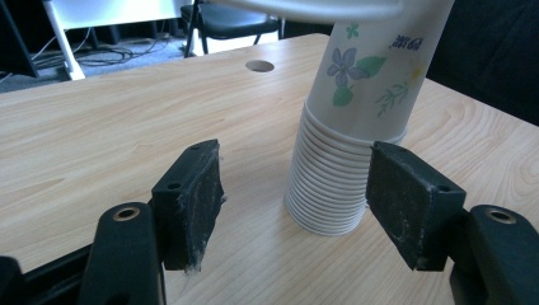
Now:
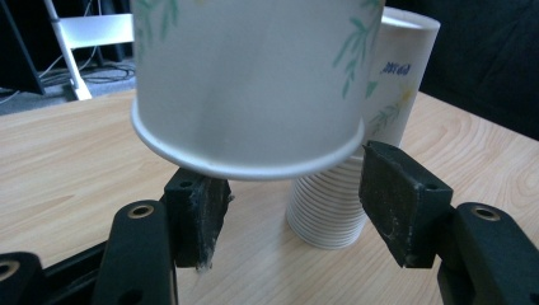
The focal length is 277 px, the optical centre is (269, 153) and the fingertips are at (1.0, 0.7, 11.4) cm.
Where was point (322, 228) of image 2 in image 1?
[322, 214]
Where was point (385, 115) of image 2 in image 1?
[393, 94]
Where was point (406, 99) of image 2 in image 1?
[415, 77]
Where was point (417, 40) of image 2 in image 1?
[432, 10]
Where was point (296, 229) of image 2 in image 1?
[295, 215]
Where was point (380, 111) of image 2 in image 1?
[387, 90]
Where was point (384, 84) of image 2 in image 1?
[393, 60]
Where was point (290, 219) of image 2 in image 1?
[289, 205]
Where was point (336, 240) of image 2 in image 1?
[336, 227]
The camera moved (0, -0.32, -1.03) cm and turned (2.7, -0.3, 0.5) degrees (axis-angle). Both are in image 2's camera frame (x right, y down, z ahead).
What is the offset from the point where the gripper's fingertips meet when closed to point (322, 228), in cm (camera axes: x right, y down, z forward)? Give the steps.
In image 1: (322, 214)
Lens distortion: small
Corrected for the turn = (322, 214) rotated by (-2.7, 0.3, -0.5) degrees = (325, 227)
Disparity in x = 325 - 322 = 3 px, too small to triangulate
Depth by eye: about 22.4 cm
Right of the camera = (x - centre x) * depth / focal length = (322 - 269) * 22.4 / 277 = 4.3 cm
Down from the camera = (y - centre y) * depth / focal length = (228 - 153) * 22.4 / 277 = 6.1 cm
Offset = (right, down, depth) - fingertips = (4.3, 6.1, 22.4) - (1.0, 0.7, 11.4) = (3.3, 5.4, 11.0) cm
Between the fingers? no
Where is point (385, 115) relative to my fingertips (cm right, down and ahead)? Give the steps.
In image 1: (393, 94)
Lens distortion: small
Corrected for the turn = (393, 94) rotated by (-2.7, 0.3, -0.5) degrees = (393, 106)
Disparity in y = 106 - 115 = -9 px, too small to triangulate
Depth by eye: about 16.3 cm
Right of the camera = (x - centre x) * depth / focal length = (385 - 269) * 16.3 / 277 = 6.8 cm
Down from the camera = (y - centre y) * depth / focal length = (115 - 153) * 16.3 / 277 = -2.2 cm
Offset = (right, down, depth) - fingertips = (6.8, -2.2, 16.3) - (1.0, 0.7, 11.4) = (5.8, -2.9, 4.9) cm
Between the fingers? no
